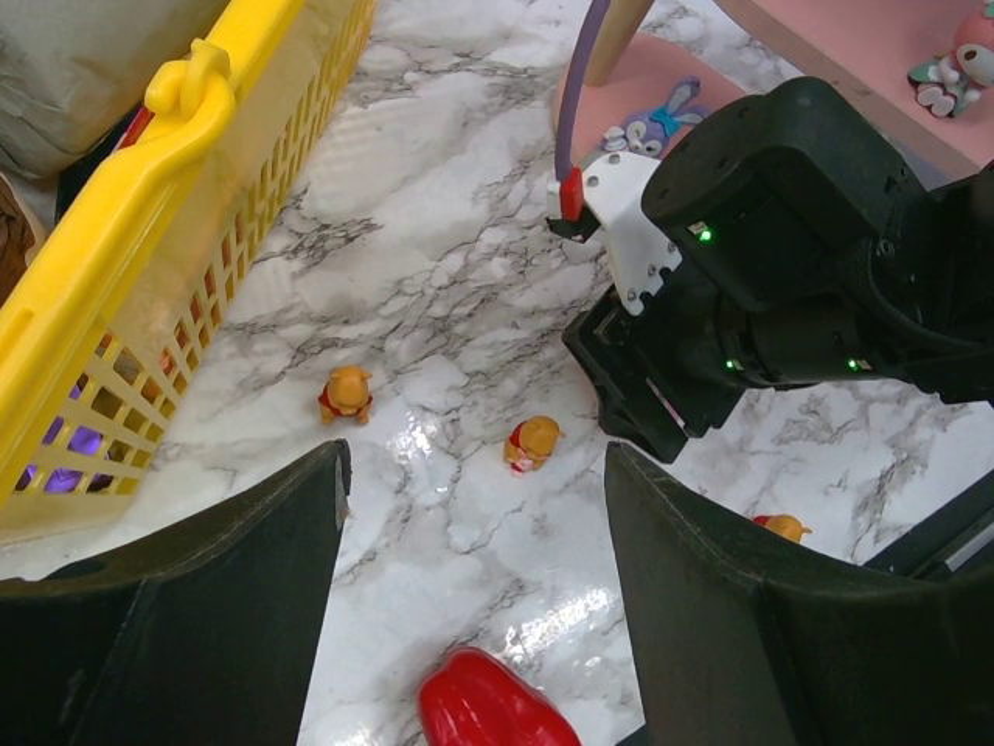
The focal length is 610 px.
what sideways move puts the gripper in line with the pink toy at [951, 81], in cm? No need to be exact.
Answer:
Something like 24 centimeters to the right.
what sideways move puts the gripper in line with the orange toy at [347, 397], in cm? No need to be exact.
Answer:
Something like 8 centimeters to the left.
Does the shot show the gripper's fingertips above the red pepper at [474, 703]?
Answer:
Yes.
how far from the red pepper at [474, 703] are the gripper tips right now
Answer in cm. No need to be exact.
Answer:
Roughly 22 centimeters.
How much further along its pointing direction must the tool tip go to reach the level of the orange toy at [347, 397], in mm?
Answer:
135 millimeters in the pointing direction.
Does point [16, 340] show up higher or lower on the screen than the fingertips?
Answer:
In the photo, point [16, 340] appears higher than the fingertips.
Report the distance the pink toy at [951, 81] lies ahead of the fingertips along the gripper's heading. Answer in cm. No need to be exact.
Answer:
Looks like 24 centimeters.
